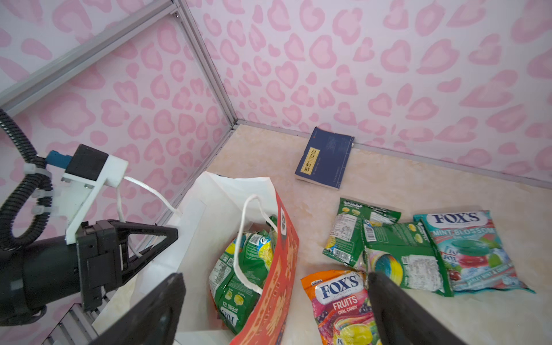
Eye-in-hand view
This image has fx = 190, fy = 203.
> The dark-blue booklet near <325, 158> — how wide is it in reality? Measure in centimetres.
Approximately 12.8 cm.
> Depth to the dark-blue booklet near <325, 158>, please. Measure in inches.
Close to 22.7 in.
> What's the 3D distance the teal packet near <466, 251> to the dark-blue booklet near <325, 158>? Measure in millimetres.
The distance is about 347 mm.
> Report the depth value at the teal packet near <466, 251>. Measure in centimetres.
I'd estimate 36.5 cm.
